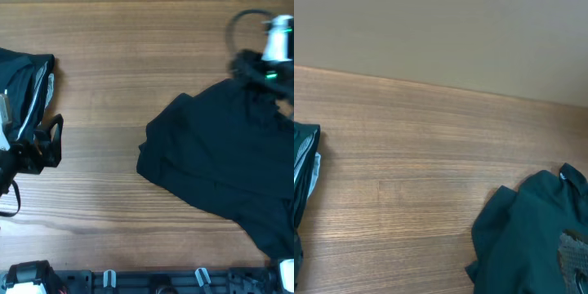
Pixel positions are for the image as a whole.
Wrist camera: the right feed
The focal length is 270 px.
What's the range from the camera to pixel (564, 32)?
roughly 60.7 centimeters
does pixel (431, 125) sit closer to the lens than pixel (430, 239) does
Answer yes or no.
no
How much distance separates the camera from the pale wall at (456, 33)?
roughly 55.8 centimeters
